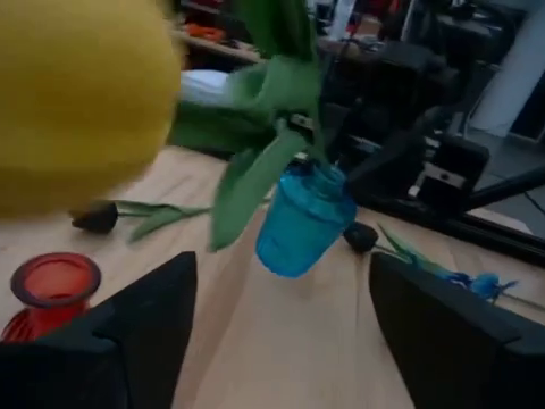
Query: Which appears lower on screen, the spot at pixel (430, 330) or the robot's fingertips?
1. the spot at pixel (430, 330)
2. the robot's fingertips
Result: 1. the spot at pixel (430, 330)
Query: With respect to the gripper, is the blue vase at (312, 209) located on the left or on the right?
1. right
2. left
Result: 1. right
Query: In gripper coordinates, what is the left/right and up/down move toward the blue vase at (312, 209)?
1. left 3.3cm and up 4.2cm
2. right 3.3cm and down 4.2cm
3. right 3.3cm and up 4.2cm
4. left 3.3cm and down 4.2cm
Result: 2. right 3.3cm and down 4.2cm
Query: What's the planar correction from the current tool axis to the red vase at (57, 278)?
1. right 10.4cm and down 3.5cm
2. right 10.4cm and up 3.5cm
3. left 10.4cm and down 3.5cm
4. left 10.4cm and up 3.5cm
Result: 3. left 10.4cm and down 3.5cm
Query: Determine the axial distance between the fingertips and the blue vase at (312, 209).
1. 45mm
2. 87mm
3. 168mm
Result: 3. 168mm
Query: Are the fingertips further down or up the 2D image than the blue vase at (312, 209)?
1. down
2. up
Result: 1. down
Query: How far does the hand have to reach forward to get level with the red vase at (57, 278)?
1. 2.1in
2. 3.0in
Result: 1. 2.1in
